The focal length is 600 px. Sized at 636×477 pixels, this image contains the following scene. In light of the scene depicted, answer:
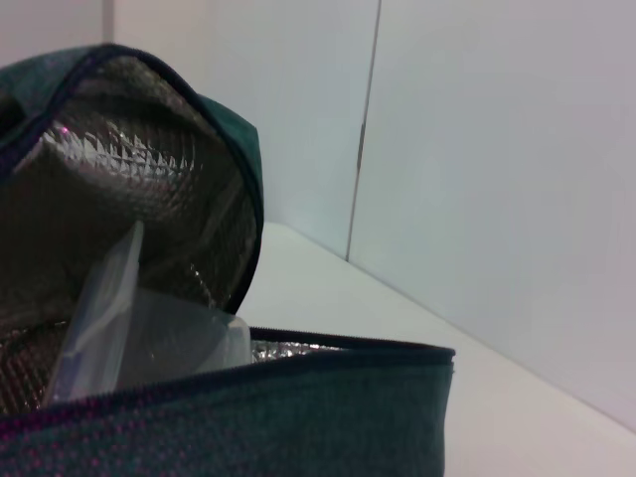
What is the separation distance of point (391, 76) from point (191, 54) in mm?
439

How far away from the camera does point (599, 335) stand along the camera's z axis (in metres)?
0.433

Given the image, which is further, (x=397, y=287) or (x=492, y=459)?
(x=397, y=287)

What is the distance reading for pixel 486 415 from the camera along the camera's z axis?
422 millimetres

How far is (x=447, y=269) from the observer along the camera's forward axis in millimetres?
542

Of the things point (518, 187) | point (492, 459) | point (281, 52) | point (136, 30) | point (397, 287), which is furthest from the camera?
point (136, 30)

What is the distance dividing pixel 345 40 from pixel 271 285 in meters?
0.257

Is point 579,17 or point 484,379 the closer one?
point 579,17

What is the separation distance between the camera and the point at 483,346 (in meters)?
0.521

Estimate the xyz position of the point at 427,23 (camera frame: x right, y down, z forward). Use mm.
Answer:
(88, -186, 517)

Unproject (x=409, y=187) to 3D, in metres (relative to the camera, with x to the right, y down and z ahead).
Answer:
(0.080, -0.051, 0.564)

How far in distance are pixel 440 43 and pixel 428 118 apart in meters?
0.063

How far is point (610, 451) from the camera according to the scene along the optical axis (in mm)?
403

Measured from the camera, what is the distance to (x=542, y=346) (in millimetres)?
474

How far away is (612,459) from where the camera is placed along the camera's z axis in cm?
39.5

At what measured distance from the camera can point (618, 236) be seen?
41.0 cm

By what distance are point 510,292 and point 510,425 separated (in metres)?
0.115
